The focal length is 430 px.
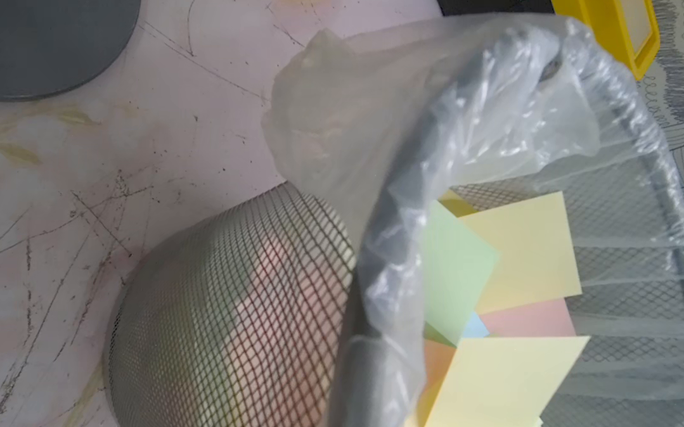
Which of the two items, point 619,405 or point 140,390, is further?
point 619,405

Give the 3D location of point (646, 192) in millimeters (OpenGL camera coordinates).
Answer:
(131, 8, -203)

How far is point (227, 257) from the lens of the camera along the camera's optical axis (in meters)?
0.17

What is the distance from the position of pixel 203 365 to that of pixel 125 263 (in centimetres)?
16.8

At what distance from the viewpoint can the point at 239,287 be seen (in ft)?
0.50

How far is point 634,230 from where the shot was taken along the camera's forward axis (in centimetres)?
21.5

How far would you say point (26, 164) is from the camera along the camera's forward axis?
0.25m

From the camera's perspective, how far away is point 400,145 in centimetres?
9.4

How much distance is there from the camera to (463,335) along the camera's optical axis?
19.1 cm

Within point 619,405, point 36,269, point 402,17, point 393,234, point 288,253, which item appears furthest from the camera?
point 402,17

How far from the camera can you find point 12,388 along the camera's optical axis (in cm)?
23.2

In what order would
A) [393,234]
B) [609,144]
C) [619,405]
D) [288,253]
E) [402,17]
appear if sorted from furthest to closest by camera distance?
[402,17]
[619,405]
[609,144]
[288,253]
[393,234]

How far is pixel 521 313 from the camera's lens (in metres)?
0.23

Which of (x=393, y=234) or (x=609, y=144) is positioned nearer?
(x=393, y=234)

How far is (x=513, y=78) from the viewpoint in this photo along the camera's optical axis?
12.0 cm

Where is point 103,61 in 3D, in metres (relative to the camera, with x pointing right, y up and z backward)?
(-0.167, 0.098, -0.284)

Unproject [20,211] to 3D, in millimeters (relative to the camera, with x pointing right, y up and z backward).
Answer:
(-203, 1, -247)

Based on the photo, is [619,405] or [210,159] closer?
[619,405]

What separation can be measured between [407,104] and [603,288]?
0.18 m

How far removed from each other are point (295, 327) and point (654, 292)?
18.4 centimetres

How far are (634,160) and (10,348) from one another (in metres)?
0.34

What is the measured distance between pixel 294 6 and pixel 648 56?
42.5cm

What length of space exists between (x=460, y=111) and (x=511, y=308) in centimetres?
15.9
